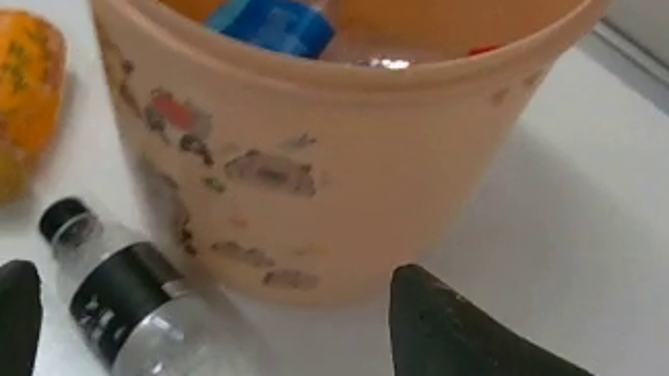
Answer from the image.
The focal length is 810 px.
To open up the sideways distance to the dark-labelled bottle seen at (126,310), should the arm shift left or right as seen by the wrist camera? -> right
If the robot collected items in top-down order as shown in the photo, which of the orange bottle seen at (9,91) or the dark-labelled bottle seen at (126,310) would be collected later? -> the dark-labelled bottle
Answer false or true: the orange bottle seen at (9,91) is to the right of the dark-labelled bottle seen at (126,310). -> false
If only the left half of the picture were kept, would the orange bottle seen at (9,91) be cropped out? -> no
